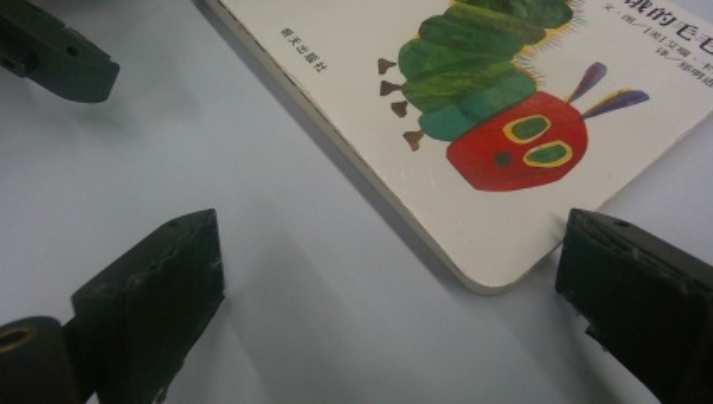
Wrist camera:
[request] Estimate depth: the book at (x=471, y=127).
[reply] 10.4 centimeters.
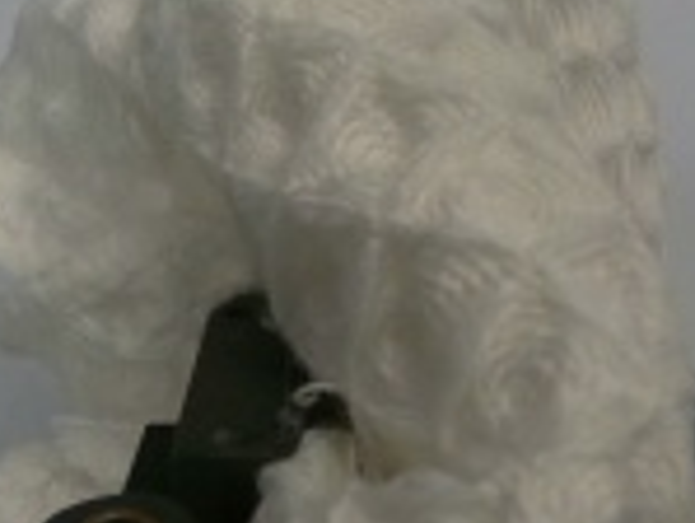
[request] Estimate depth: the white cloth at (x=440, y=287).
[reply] 7.6 centimeters.
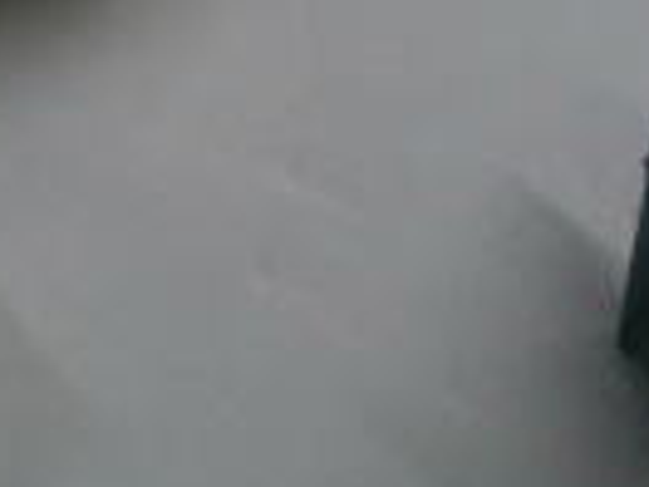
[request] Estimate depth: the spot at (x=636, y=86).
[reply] 12.3 centimeters.
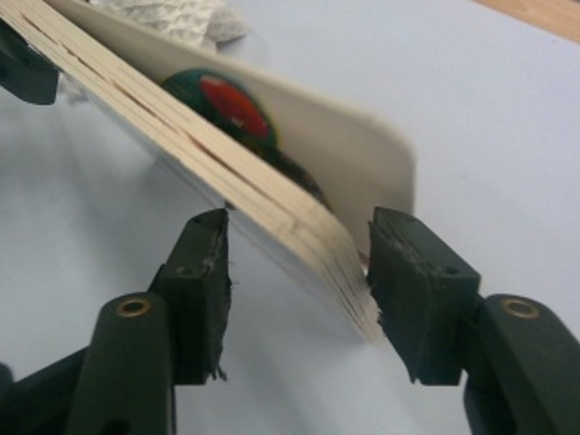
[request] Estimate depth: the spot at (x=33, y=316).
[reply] 19.8 centimeters.
